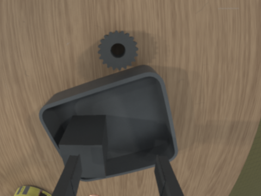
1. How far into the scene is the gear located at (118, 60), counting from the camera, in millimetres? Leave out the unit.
125
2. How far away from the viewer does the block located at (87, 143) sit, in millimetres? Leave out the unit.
115
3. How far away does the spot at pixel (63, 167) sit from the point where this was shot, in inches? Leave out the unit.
7.2
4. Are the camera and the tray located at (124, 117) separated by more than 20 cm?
No.
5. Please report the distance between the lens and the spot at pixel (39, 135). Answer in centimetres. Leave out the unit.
16.5
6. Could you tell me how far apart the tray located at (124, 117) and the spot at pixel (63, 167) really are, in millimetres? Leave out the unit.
100
